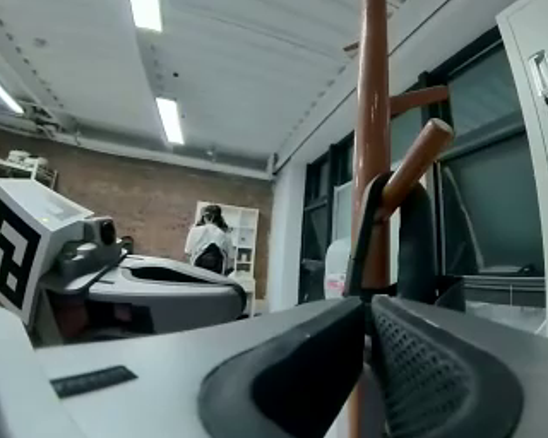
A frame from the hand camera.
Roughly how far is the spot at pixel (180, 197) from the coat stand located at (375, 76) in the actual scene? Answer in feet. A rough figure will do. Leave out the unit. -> 15
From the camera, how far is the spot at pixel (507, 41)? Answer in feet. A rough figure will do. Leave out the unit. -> 1
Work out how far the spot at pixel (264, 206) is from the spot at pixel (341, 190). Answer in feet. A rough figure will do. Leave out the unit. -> 7
